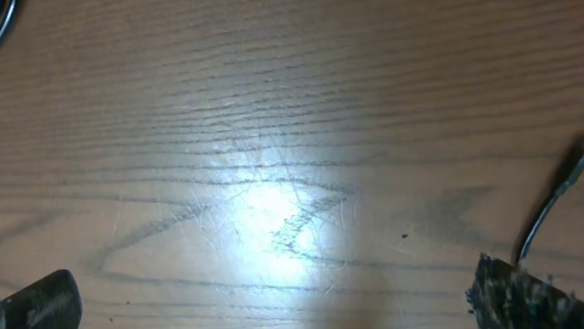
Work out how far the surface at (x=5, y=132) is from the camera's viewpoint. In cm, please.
Approximately 23.2 centimetres
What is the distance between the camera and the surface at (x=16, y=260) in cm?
Approximately 27.3 centimetres
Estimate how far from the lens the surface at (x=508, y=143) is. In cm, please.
Approximately 21.1 centimetres
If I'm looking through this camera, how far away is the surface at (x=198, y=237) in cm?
Approximately 25.1 centimetres
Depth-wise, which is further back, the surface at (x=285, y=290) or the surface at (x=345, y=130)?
The surface at (x=285, y=290)
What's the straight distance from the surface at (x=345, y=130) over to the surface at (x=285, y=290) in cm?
Approximately 11.7 centimetres
